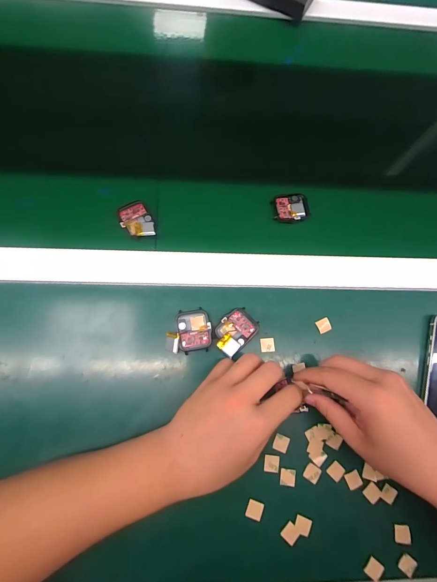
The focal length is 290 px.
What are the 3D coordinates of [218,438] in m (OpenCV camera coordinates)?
(0.000, 0.122, 0.237)

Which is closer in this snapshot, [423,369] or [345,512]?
[345,512]

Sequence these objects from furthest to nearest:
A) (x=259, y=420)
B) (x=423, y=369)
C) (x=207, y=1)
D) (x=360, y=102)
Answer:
1. (x=360, y=102)
2. (x=207, y=1)
3. (x=423, y=369)
4. (x=259, y=420)

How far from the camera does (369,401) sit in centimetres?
23.5

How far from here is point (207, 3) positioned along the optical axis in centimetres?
44.3

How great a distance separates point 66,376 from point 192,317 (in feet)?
0.482

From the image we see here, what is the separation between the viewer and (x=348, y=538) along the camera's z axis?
0.294m

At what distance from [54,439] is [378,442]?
1.002ft

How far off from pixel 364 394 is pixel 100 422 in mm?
258

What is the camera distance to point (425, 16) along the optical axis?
1.525 ft

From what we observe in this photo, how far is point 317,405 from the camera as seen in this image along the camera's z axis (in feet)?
0.940

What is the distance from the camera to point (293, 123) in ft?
2.106

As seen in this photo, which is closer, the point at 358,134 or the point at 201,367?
the point at 201,367

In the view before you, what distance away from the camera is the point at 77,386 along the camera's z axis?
306 mm

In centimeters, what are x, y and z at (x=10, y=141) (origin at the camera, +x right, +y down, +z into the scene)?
(-44.6, -32.0, 61.4)

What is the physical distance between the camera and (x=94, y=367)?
12.14 inches

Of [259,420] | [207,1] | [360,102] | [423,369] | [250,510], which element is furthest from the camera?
[360,102]

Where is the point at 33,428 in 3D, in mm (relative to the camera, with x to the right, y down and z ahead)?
(-187, 139, 290)

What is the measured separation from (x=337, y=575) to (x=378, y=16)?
0.762 metres

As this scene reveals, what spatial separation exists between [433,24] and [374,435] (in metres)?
0.642

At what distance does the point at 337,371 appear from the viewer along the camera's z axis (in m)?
0.265

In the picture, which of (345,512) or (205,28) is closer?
(345,512)

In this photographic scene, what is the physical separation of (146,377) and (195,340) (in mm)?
66
